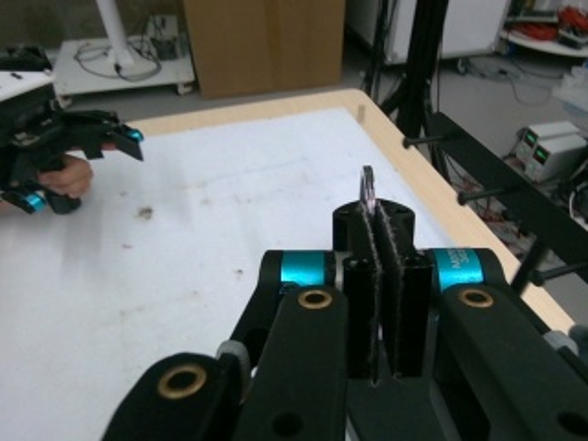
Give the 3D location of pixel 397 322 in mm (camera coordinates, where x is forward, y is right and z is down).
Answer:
(79, 21, 21)

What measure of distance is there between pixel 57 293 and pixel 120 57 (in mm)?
2086

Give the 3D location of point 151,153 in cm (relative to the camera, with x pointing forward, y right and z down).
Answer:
(60.3, -20.6, -9.8)

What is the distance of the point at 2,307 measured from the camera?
41.8cm

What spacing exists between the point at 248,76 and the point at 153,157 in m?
1.573

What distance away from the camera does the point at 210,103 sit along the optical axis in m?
2.020

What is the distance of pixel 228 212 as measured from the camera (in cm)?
50.8

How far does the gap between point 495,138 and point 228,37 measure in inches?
53.15

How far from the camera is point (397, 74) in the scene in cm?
223.5

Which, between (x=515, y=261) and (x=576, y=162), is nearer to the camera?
(x=515, y=261)

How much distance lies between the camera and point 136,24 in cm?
232.8

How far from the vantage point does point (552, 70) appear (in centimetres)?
236.5

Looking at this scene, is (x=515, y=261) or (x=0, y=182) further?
(x=515, y=261)

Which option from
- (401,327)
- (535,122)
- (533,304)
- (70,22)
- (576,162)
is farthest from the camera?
(70,22)

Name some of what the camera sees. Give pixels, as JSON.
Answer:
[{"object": "thin metal ring", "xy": [366, 188]}]

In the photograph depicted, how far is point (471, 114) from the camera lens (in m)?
1.995

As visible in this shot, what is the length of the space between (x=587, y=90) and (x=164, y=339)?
2.607m

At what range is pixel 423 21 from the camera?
1285 mm
